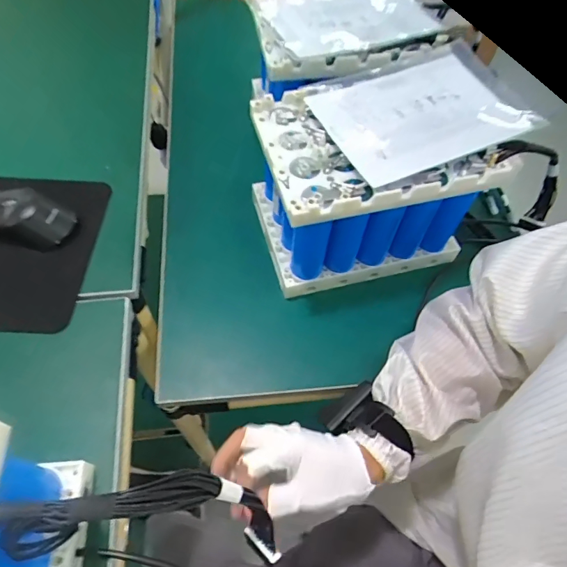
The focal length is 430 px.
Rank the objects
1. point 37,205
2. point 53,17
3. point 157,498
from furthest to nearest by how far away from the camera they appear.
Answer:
point 53,17 > point 37,205 > point 157,498

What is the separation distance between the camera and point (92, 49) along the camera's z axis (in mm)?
807

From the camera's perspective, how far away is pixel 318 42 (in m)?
0.56

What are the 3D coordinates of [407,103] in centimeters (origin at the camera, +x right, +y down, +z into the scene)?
(14.1, -20.4, 48.9)

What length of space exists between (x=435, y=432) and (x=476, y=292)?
0.14 m

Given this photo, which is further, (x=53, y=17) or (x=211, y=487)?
(x=53, y=17)

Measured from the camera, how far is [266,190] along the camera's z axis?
1.916 ft

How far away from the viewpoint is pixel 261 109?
0.49 meters

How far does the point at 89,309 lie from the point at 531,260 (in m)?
0.44

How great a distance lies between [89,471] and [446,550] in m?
0.38

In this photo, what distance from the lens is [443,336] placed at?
0.45 meters

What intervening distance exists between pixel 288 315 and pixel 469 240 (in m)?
0.26

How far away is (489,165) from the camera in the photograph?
455mm

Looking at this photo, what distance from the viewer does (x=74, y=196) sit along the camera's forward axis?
51.2cm

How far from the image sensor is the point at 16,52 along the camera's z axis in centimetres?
84.0

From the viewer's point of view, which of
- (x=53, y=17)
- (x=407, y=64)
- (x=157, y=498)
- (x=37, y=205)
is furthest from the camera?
(x=53, y=17)

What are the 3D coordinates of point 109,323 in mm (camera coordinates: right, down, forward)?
(-187, 43, 464)

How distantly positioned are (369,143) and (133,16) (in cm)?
55.8

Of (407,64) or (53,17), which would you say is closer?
(407,64)

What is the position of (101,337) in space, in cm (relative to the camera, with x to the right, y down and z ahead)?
(-19.8, 5.9, 47.0)

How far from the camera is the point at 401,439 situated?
0.40 m

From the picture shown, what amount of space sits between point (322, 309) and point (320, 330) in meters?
0.03

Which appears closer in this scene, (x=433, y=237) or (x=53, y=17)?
(x=433, y=237)
